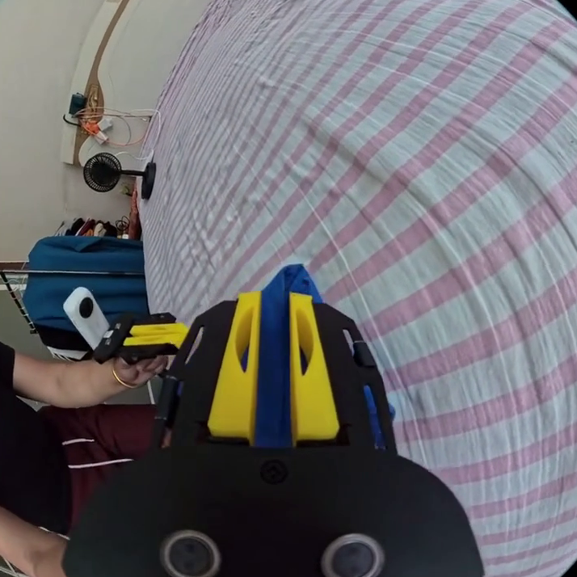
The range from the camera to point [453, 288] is 11.7 cm.
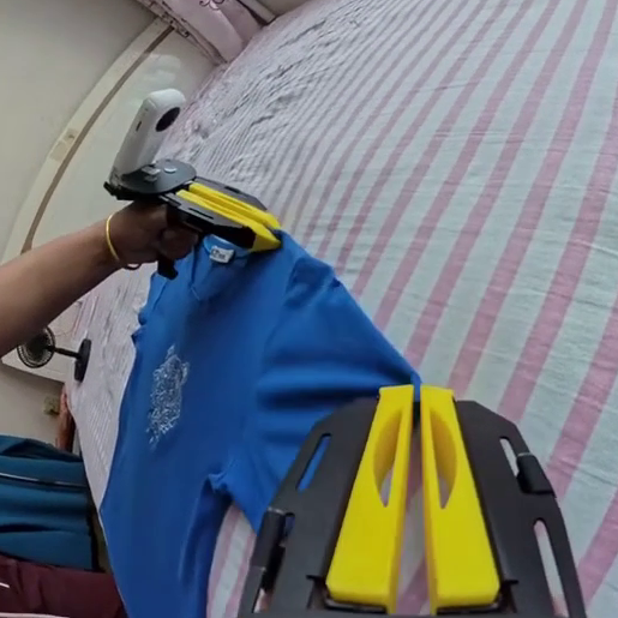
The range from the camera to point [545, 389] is 15.3 cm.
